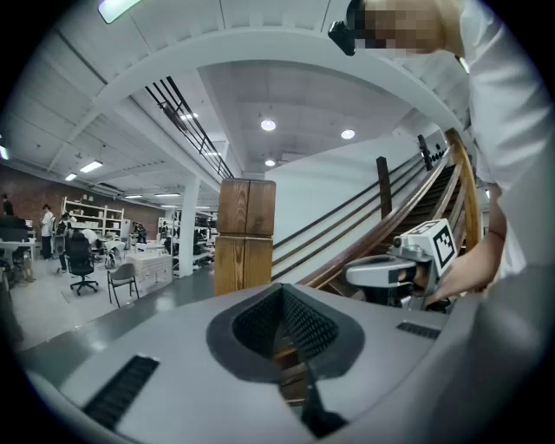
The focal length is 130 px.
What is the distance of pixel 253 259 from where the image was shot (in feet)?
1.062

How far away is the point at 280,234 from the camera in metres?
1.738

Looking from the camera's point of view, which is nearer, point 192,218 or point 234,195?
point 234,195

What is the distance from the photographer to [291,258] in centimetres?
175.2

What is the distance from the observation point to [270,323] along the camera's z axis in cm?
8.9

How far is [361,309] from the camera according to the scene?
0.206 ft

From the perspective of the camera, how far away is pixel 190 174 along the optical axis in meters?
2.590

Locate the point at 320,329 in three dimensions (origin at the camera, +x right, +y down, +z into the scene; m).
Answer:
(0.024, 0.063, 0.062)

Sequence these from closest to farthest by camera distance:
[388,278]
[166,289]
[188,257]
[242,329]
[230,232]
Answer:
1. [242,329]
2. [388,278]
3. [230,232]
4. [166,289]
5. [188,257]

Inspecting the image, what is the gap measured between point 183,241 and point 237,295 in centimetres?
325.3

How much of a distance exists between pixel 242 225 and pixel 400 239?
342mm

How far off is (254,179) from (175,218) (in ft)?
11.569

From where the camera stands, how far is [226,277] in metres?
0.311

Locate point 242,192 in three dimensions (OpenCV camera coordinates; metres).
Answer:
(-0.097, -0.076, 0.332)

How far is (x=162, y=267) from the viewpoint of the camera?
2067mm

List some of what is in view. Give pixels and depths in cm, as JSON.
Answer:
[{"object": "post", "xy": [245, 233], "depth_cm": 33.1}]

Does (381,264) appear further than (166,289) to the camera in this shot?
No

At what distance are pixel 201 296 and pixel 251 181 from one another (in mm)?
2332
